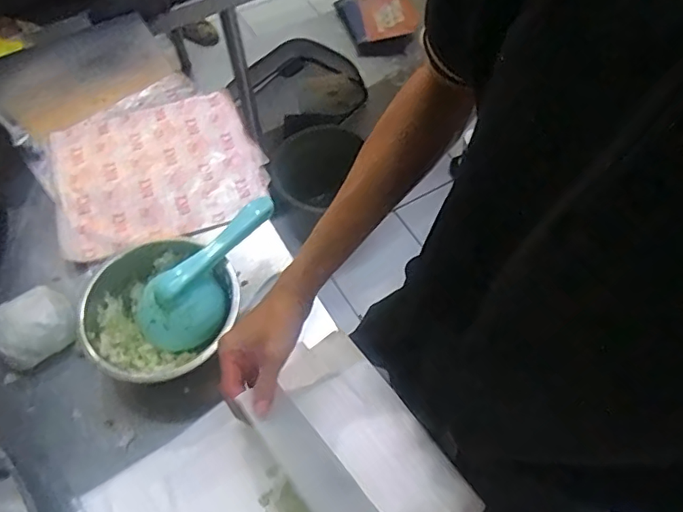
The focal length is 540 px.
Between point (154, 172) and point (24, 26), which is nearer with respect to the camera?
point (154, 172)

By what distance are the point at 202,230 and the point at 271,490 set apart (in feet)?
1.131

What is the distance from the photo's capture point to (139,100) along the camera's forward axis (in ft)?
2.773

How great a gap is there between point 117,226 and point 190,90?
288mm

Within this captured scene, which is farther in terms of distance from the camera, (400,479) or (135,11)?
(135,11)

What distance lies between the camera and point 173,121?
2.738 ft

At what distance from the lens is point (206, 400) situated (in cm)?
61.4

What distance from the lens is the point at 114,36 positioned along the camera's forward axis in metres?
0.950

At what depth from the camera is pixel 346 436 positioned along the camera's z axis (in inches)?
22.68

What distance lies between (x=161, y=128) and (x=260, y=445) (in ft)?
1.646

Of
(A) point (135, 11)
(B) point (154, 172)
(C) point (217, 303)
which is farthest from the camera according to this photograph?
(A) point (135, 11)

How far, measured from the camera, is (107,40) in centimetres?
94.6

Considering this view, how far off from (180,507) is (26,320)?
27.5 centimetres

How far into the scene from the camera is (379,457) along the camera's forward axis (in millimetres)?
570

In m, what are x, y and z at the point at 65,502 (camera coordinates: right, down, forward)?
(-0.278, 0.248, 0.548)

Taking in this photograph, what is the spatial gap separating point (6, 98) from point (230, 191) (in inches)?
16.19

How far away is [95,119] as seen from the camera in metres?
0.823

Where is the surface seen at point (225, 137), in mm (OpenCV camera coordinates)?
(-176, -179, 815)

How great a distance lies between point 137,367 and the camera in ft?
1.938

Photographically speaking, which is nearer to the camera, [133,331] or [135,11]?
[133,331]

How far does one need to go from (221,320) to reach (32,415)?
22.6 cm

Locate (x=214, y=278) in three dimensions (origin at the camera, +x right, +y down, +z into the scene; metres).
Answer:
(-0.142, 0.025, 0.604)

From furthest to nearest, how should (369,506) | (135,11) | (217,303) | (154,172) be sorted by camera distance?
1. (135,11)
2. (154,172)
3. (217,303)
4. (369,506)
